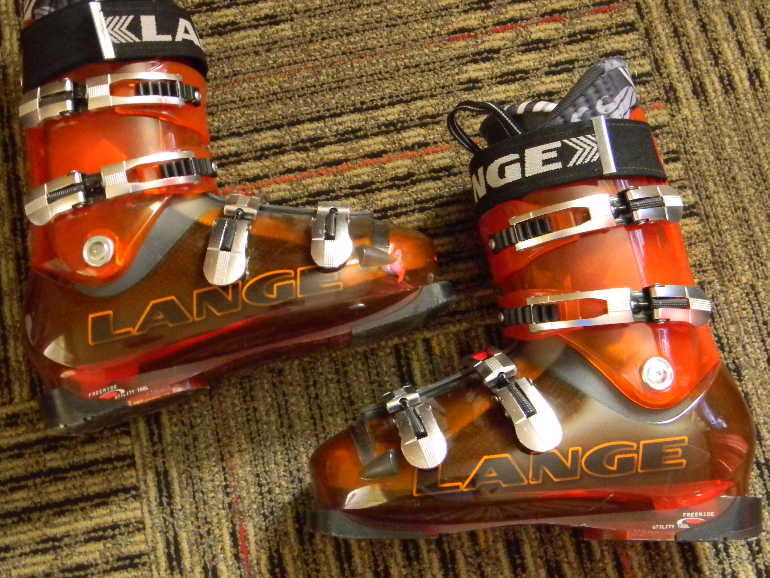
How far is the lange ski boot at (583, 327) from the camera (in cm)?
76.3
